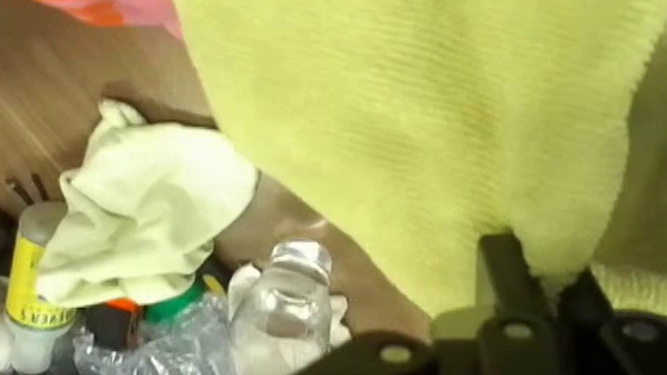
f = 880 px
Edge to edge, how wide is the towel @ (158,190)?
14.4 cm.
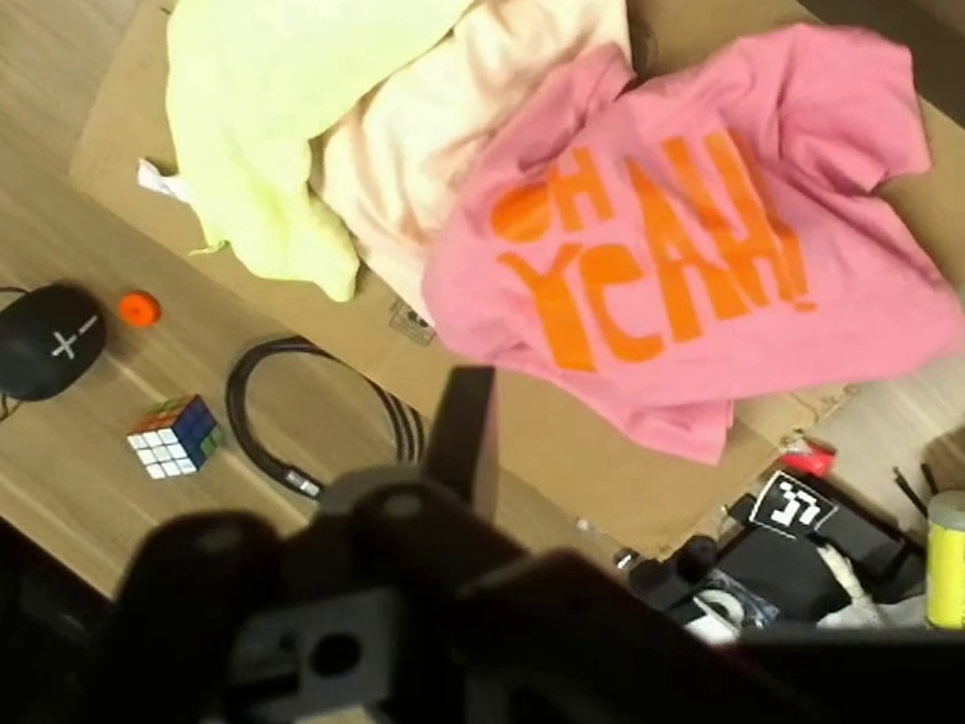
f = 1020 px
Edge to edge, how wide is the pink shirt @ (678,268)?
23.3 cm.
